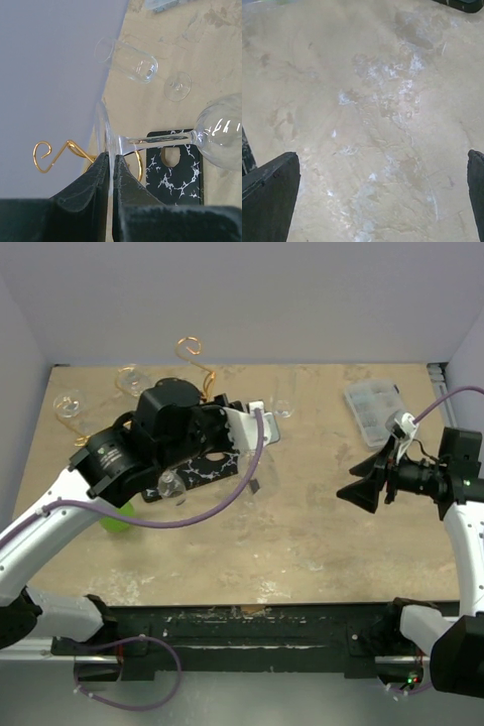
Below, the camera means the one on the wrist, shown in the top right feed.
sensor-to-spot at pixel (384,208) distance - 36.7 cm.
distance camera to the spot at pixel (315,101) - 45.6 cm.
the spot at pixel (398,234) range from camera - 35.2 cm.
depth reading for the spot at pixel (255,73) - 52.3 cm.
